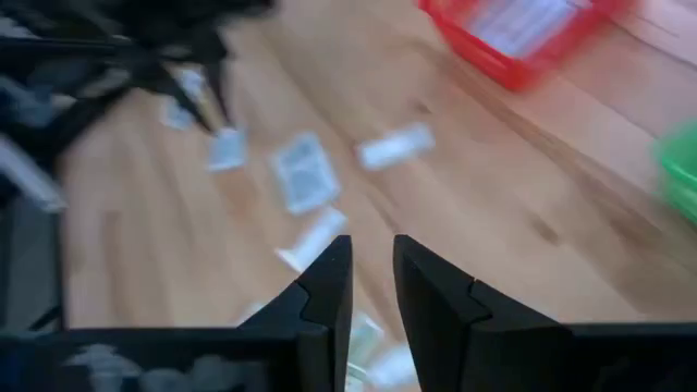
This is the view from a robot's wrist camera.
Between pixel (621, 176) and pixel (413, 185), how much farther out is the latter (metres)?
0.060 m

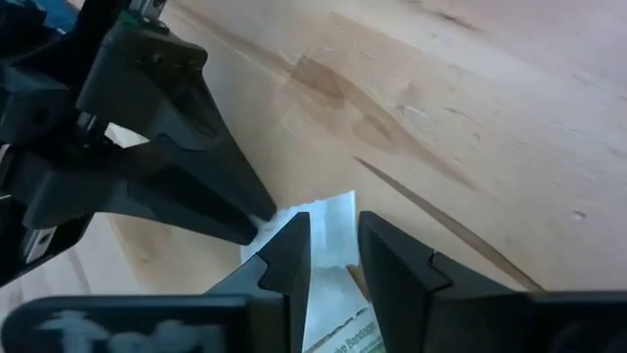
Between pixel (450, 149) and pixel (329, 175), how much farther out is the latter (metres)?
0.022 m

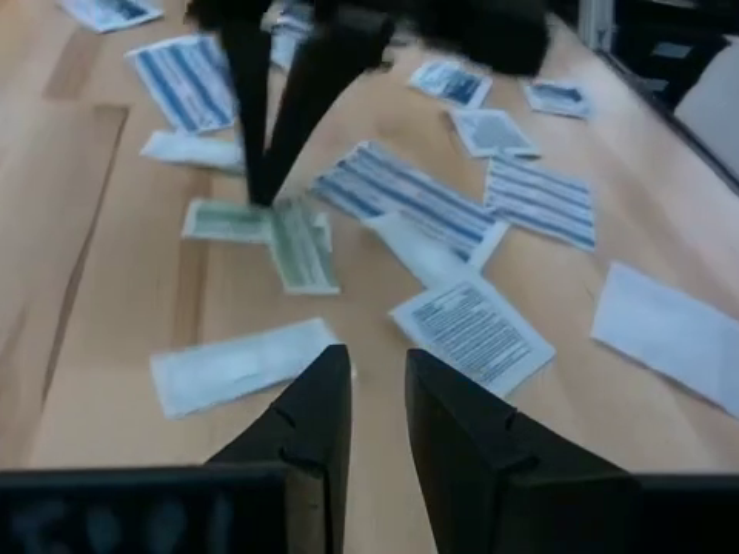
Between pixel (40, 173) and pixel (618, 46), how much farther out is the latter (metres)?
0.375 m

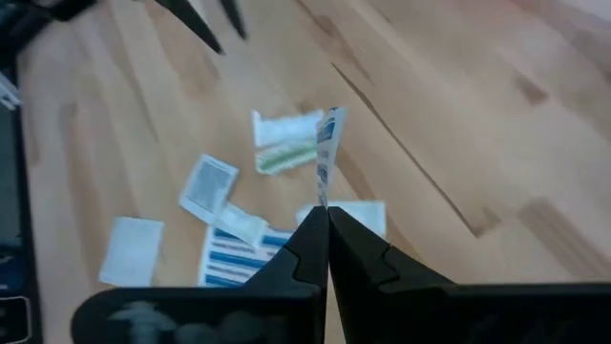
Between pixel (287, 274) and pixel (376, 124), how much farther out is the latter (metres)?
0.163 m

